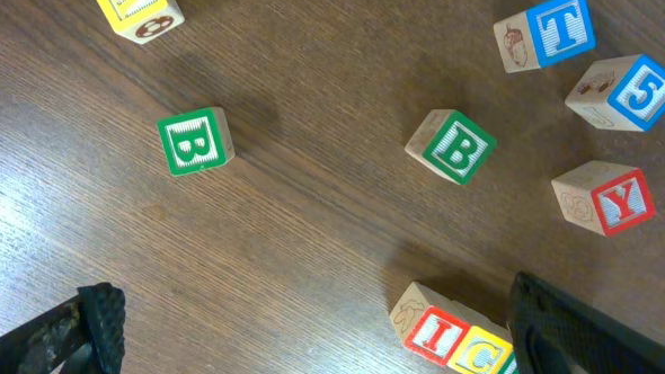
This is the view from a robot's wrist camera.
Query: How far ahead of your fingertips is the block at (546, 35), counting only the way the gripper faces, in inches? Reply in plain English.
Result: In the gripper's forward direction, the gap from the tips to the block at (546, 35) measures 5in.
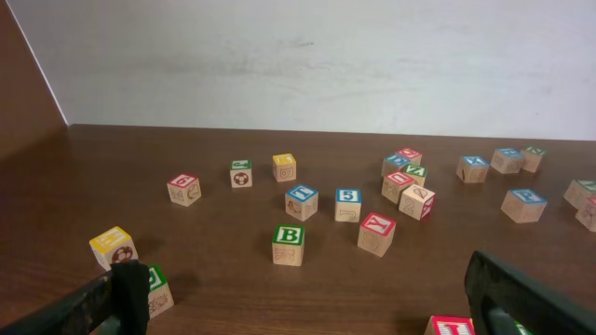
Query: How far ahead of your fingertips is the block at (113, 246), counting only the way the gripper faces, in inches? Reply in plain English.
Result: In the gripper's forward direction, the gap from the tips to the block at (113, 246) measures 6in.
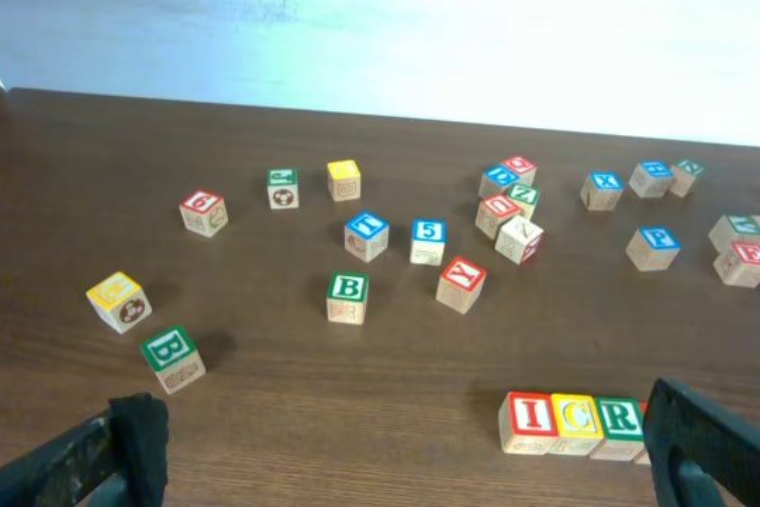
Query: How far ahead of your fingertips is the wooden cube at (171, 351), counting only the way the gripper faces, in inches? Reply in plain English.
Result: In the gripper's forward direction, the gap from the tips to the wooden cube at (171, 351) measures 7in.
